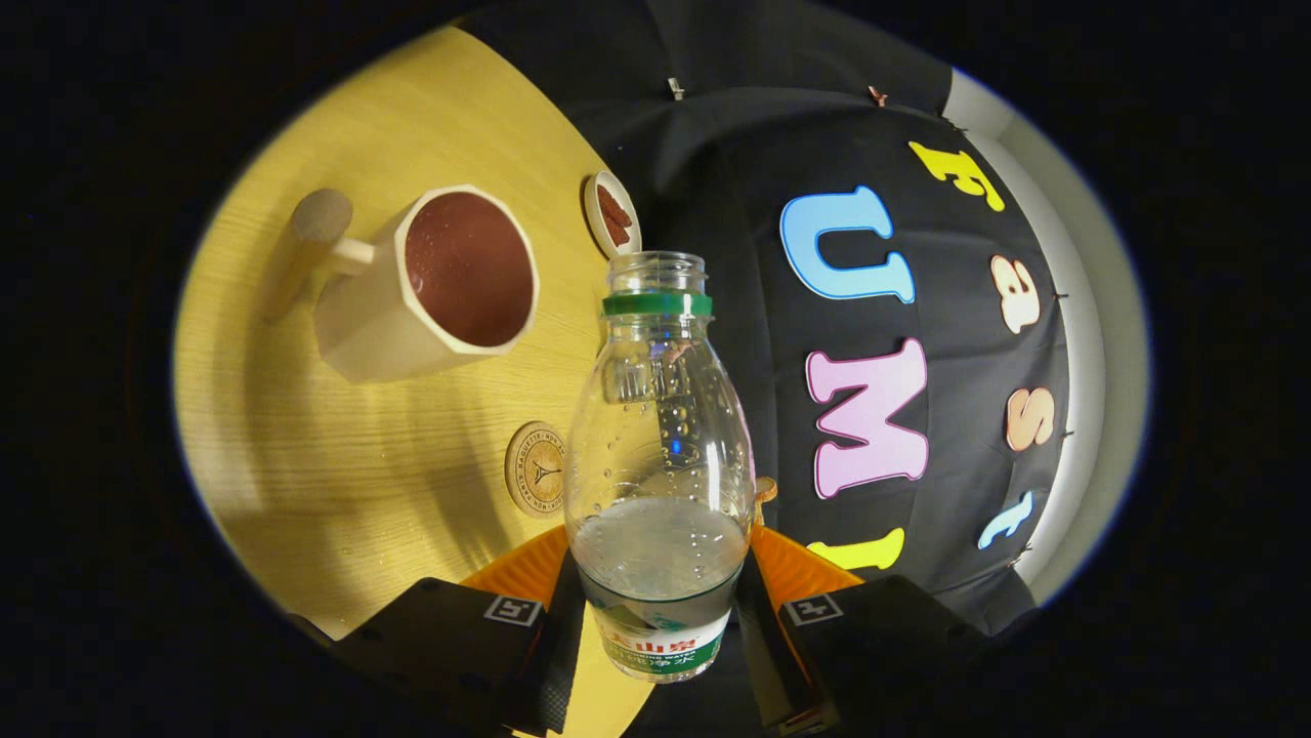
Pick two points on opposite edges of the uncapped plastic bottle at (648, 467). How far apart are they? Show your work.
Actual size ~ 5.7 cm
Opposite edges: (564, 475), (753, 458)
Apparent size = sqrt((753 - 564)**2 + (475 - 458)**2) = 190 px
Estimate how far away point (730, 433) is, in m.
0.09
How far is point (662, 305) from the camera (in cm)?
8.8
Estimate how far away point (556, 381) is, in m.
0.34
